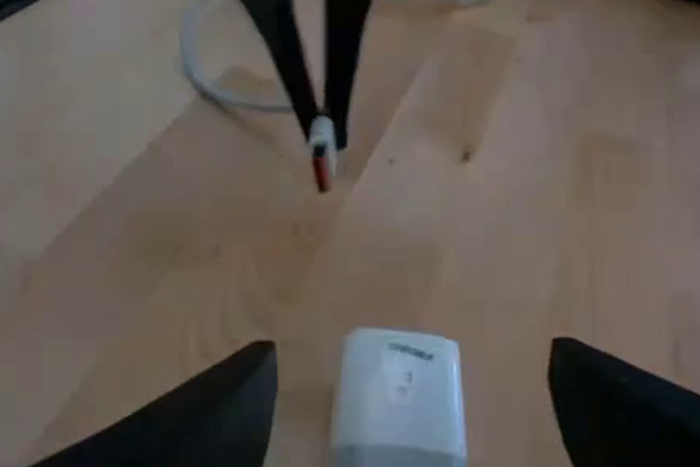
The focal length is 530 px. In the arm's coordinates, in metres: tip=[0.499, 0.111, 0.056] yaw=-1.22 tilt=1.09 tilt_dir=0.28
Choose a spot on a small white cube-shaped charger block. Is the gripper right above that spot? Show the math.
Small white cube-shaped charger block: at (399, 401)
Spot straight below the gripper: (398, 392)
Gap right in the image ≈ 0.000 m
Gap up in the image ≈ -0.002 m
Image right, in the arm's axes = (cos(yaw), sin(yaw)) = (cos(-1.22), sin(-1.22)) = (0.344, -0.939)
Image up, in the arm's axes = (-sin(yaw), cos(yaw)) = (0.939, 0.344)
Move = gap right * image right + gap up * image up = 0.000 * (0.344, -0.939) + (-0.002) * (0.939, 0.344) = (-0.002, -0.001) m
Target = tip + move = (0.499, 0.111) + (-0.002, -0.001) = (0.497, 0.110) m
Distance to move = sqrt((-0.002)^2 + (-0.001)^2) = 0.002 m
Lined up (within 0.02 m)? 0.002 < 0.02, so yes
